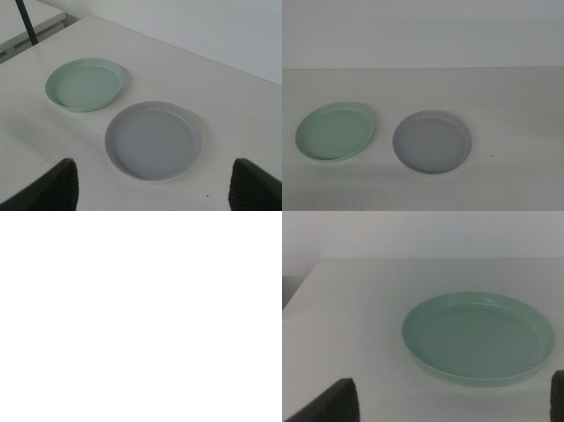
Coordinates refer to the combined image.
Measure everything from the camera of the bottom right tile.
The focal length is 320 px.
How far back from the lens is the spot at 346,337? From where the picture was taken, the spot at 346,337 is about 41.4 centimetres away.
Could you estimate how far the mint green bowl @ 478,335 is from the camera? The mint green bowl @ 478,335 appears at a camera distance of 40.7 centimetres.
Give the 3D distance separating the mint green bowl @ 478,335 and the spot at 551,294. distance from the mint green bowl @ 478,335 to the spot at 551,294 is roughly 17.8 centimetres
Checking: how far is the spot at 427,277 from my camera right now? The spot at 427,277 appears at a camera distance of 56.9 centimetres.
